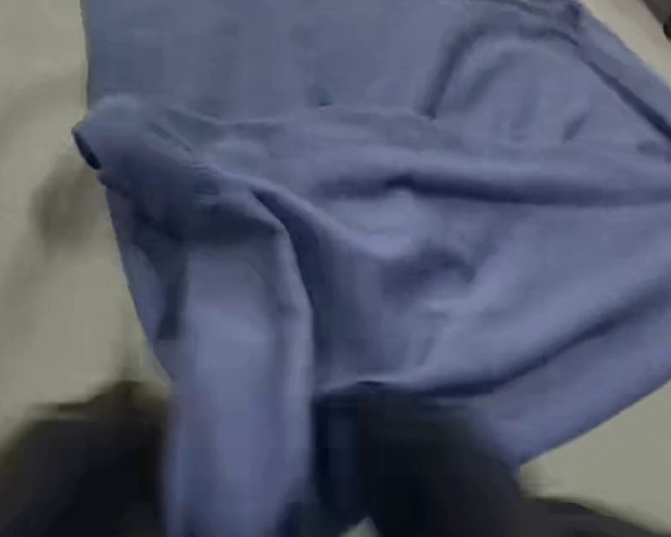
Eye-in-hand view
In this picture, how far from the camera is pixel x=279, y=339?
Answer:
10.9 cm.
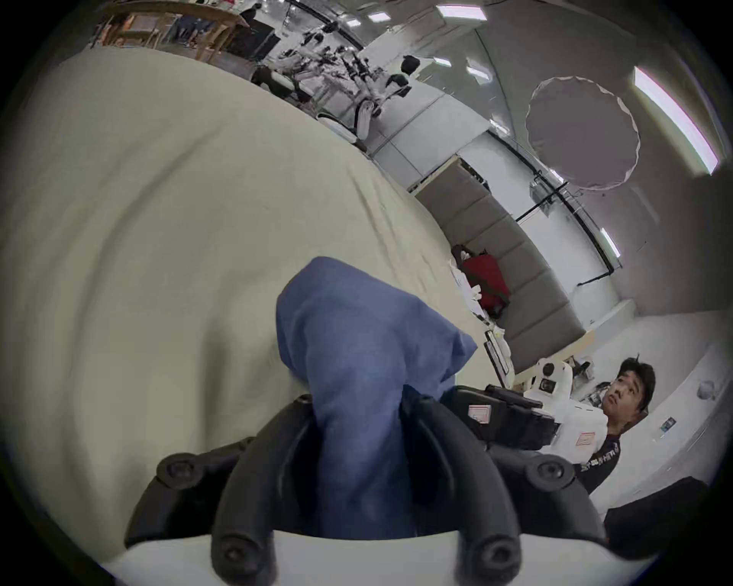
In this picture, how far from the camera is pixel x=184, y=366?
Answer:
7.9 cm.
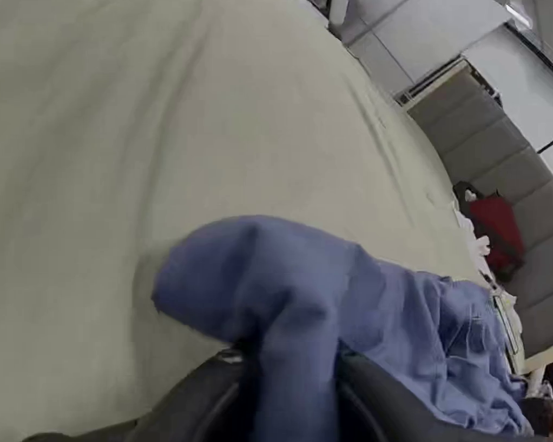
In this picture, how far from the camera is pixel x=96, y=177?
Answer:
9.8 cm.
